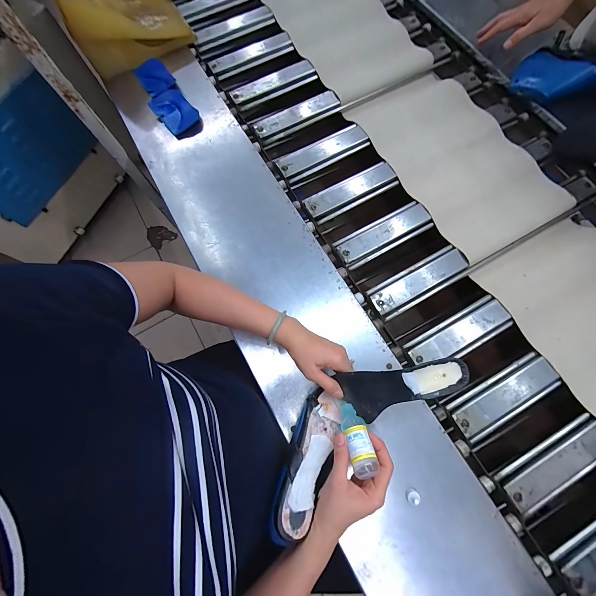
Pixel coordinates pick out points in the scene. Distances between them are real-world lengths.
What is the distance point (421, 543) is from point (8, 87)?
1624 mm

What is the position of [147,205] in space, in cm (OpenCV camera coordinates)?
(-78.3, -48.0, 147.8)

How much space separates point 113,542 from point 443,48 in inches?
48.28

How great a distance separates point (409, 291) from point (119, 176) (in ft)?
5.38

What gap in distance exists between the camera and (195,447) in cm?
28.1

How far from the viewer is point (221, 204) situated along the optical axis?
63.2 cm

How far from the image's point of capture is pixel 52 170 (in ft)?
3.92

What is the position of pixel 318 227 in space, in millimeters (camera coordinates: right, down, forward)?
(48, -163, 641)

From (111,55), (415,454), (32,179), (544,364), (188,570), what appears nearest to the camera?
(188,570)

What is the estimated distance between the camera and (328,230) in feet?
2.11

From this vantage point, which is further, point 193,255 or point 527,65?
point 527,65

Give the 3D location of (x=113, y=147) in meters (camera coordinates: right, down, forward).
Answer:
(-0.448, -0.365, 0.693)

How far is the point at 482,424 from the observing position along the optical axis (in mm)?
494

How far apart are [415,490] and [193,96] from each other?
98.8cm

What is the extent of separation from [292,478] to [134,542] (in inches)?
7.69

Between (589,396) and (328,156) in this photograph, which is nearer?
(589,396)

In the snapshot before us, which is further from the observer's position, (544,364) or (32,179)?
(32,179)

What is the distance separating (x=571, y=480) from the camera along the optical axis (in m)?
0.47

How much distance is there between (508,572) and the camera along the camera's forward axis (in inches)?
16.13

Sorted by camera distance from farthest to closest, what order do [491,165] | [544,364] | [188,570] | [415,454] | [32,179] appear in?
1. [32,179]
2. [491,165]
3. [544,364]
4. [415,454]
5. [188,570]

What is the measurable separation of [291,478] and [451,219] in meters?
0.60

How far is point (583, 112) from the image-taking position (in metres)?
0.66

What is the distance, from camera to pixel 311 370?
41.3cm
